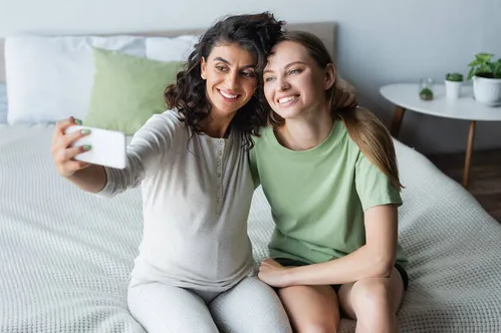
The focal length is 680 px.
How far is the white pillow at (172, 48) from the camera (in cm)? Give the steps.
Edges: (145, 44), (197, 41)
Physical size ≈ 20.7 cm
Size in the image = √((197 − 145)² + (44 − 41)²) = 52 px
Depth = focal length × physical size / size in the image = 680 × 20.7 / 52 = 270.7 cm
